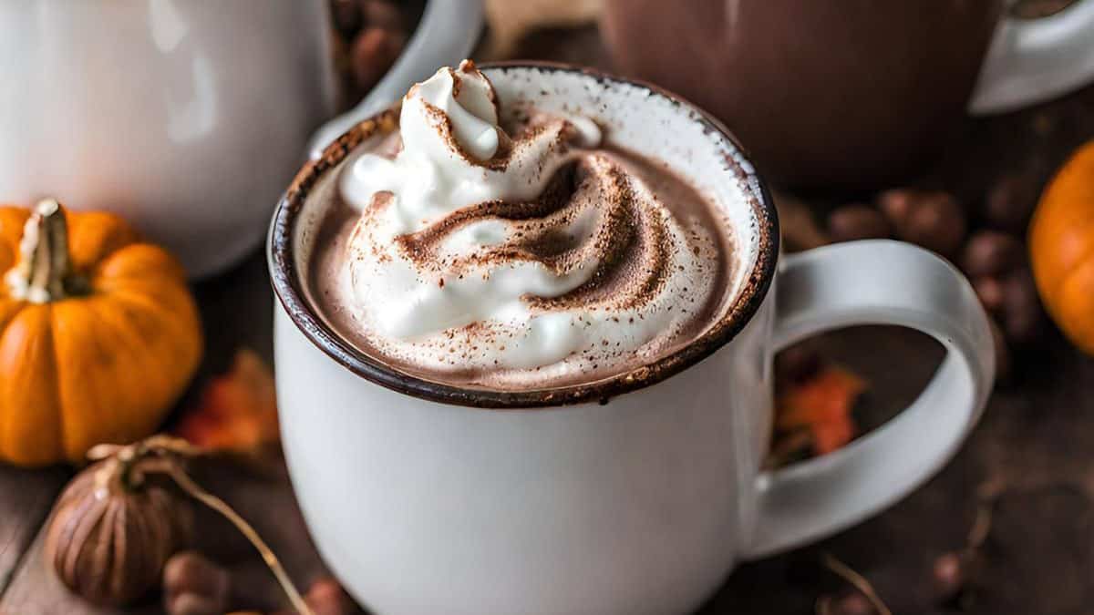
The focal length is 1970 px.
[INFO] the hot chocolate observed depth (m): 0.34
[INFO] distance the mug handle seen at (x=907, y=433) to the dark brown mug rim edge seen at (x=520, y=398) (m): 0.09
[INFO] the mug handle seen at (x=907, y=433) depth (m): 0.38
[INFO] sensor-to-dried autumn leaf seen at (x=235, y=409) distance (m): 0.43
[INFO] distance camera to the dark brown mug rim edge (m): 0.32
[INFO] pixel (x=427, y=474) range from camera (m): 0.34
